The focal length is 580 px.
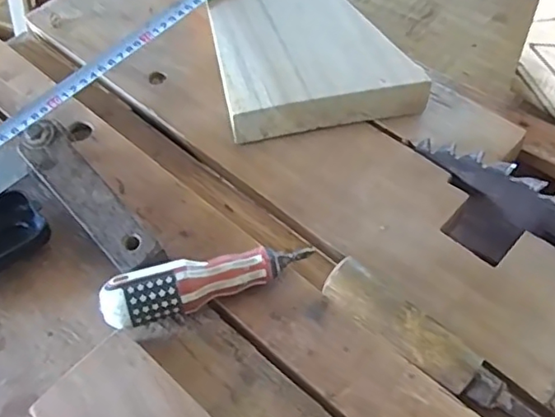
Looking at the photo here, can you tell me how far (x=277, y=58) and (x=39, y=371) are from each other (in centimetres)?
29.8

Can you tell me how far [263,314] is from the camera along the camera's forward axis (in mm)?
388

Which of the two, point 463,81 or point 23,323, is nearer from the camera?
point 23,323

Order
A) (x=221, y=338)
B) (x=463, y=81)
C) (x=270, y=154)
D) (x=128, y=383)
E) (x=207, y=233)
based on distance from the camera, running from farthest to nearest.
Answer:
1. (x=463, y=81)
2. (x=270, y=154)
3. (x=207, y=233)
4. (x=221, y=338)
5. (x=128, y=383)

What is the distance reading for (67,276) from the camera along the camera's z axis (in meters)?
0.42

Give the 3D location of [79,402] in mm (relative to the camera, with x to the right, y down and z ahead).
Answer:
(-116, 113, 341)

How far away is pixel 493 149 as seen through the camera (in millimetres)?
467

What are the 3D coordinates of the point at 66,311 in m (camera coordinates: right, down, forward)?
(-0.146, 0.071, 0.402)

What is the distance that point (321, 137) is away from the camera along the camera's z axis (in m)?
0.48

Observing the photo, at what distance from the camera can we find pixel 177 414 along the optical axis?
1.088 ft

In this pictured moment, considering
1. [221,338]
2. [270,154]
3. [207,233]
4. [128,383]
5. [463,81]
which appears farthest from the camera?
[463,81]

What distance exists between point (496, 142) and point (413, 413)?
23.5 centimetres

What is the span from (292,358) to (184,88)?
0.28m

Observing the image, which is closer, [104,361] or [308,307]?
[104,361]

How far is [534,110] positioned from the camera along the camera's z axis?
21.18 inches

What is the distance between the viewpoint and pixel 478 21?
61.0 cm

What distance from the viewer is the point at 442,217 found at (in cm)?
42.9

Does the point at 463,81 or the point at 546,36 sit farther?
the point at 463,81

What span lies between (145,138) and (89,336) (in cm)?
19.8

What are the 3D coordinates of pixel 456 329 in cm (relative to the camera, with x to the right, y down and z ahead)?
(11.6, 7.8, 37.9)

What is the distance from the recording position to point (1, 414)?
14.14 inches

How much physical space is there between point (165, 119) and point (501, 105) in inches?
11.99

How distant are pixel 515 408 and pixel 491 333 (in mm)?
48
